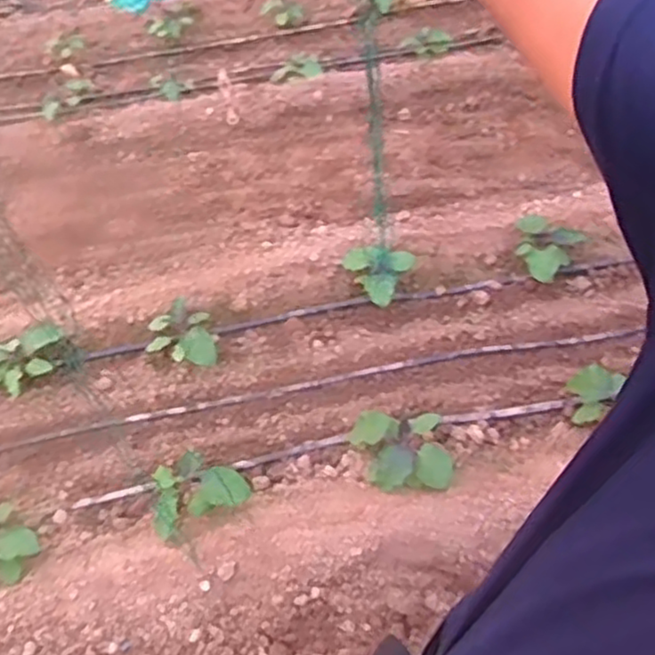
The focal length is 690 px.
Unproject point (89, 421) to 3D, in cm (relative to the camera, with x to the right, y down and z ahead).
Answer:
(-70.5, 27.8, 204.1)

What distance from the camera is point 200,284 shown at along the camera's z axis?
222.8 centimetres

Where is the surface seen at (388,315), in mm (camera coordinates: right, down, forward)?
(193, -38, 2164)

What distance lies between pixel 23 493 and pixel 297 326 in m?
0.920

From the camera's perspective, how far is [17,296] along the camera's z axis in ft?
7.444

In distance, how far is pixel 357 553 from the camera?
1.597m

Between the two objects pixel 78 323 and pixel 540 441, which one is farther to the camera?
pixel 78 323

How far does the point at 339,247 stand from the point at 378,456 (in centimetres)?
76.5

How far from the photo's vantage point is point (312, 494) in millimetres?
1770

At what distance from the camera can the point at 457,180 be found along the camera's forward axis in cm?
262.3

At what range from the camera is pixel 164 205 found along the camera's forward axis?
100.95 inches

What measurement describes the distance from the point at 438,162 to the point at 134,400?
1.470 metres

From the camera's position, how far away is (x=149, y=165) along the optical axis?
2.732 m

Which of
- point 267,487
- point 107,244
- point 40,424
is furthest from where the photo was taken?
point 107,244

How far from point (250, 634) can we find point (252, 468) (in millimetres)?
461

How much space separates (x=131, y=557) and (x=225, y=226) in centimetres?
122.0

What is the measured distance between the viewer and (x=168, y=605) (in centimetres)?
159.1

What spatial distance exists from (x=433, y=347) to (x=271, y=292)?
0.545m

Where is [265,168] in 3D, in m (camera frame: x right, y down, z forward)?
(-0.243, -0.626, 2.709)

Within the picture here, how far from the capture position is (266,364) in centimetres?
210.4

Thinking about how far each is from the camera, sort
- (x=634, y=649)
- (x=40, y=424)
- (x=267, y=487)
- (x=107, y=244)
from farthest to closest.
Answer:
1. (x=107, y=244)
2. (x=40, y=424)
3. (x=267, y=487)
4. (x=634, y=649)

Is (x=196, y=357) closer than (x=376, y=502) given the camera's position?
No

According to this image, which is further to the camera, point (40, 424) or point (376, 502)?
point (40, 424)
